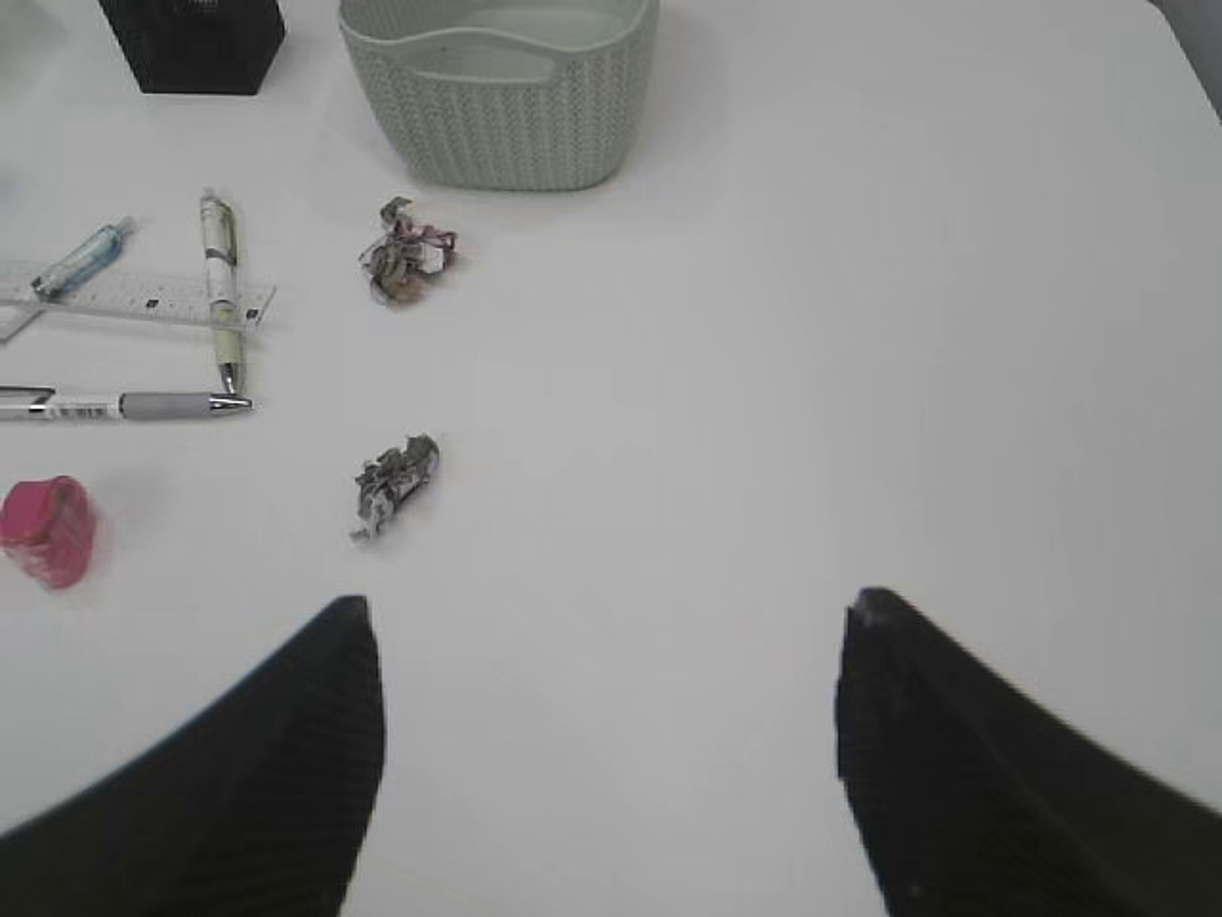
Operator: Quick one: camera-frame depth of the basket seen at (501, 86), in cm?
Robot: Around 44.6 centimetres.
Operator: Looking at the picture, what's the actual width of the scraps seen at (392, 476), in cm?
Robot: 2.4 centimetres, roughly.
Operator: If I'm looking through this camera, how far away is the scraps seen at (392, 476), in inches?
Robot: It's about 15.3 inches away.
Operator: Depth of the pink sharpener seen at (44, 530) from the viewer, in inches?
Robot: That's 14.2 inches.
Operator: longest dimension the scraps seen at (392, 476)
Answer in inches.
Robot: Roughly 1.8 inches.
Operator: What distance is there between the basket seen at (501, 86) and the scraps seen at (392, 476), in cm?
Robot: roughly 19.4 centimetres
